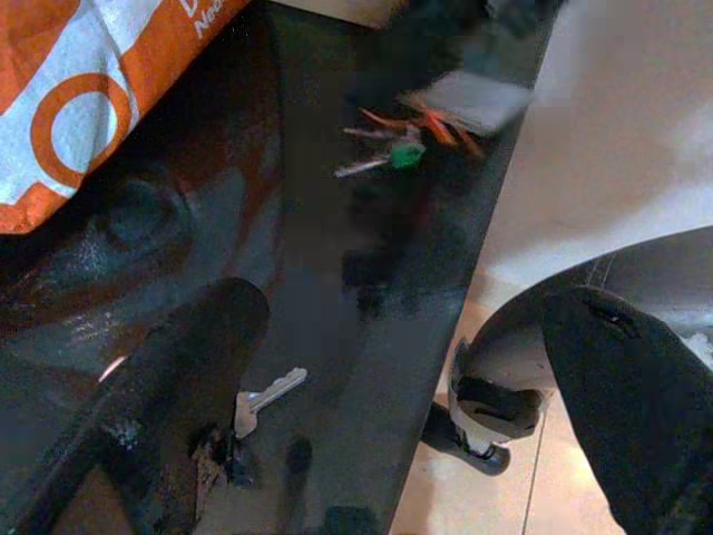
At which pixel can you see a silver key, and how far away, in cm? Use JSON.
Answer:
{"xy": [269, 392], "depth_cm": 19.4}

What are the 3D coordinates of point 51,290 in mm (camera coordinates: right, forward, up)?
(-145, 214, -11)

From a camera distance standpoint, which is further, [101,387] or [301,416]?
[301,416]

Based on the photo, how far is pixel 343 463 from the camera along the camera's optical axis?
0.604 feet

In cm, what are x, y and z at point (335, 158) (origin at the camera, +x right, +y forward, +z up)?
(-1.3, 25.9, 6.1)

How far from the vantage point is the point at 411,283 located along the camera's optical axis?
0.226m

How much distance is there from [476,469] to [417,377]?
0.670 m

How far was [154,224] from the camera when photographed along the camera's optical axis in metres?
0.233

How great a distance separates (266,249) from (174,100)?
0.398 ft

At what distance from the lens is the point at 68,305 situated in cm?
21.0

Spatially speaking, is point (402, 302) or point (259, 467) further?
point (402, 302)

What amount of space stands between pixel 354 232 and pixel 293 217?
33 millimetres

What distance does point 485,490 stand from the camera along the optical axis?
2.498 ft

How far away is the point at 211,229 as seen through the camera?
0.234m

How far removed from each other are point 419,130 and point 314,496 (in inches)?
7.90

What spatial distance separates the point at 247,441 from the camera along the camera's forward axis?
0.185m

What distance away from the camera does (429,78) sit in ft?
0.945

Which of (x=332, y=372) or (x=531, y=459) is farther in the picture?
(x=531, y=459)
